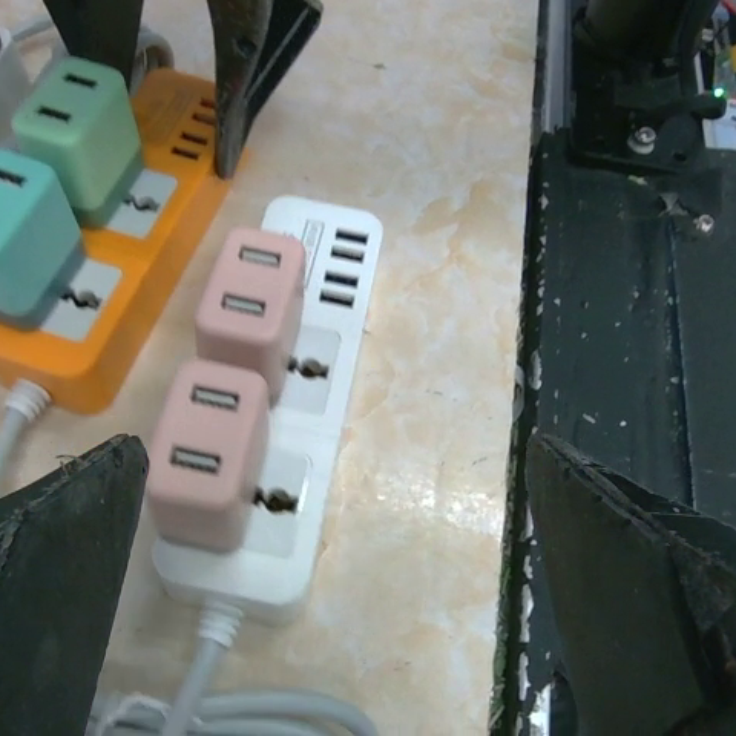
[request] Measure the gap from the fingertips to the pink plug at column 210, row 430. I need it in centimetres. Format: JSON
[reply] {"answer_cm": 4.8}
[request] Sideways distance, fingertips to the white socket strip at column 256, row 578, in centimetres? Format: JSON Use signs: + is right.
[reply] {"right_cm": -2.3}
